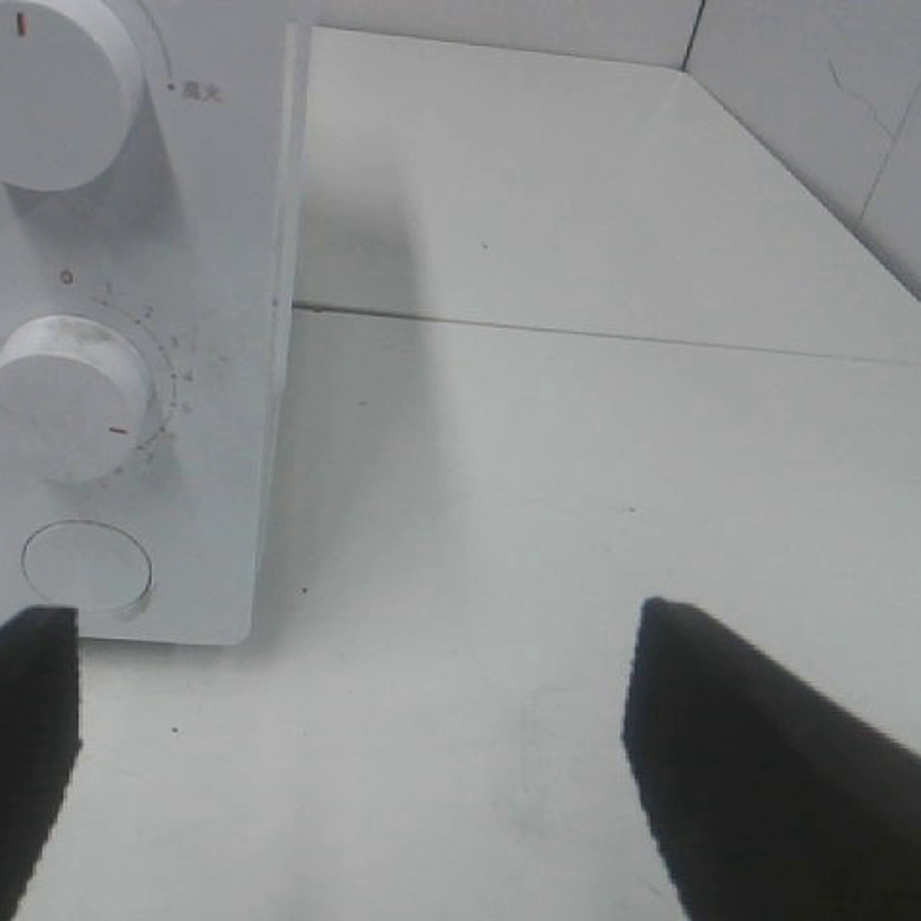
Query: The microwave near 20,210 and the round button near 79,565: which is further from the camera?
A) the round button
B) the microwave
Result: A) the round button
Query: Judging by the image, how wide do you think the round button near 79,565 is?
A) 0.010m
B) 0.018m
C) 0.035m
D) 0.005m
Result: C) 0.035m
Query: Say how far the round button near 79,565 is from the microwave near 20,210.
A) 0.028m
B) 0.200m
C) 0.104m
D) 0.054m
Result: C) 0.104m
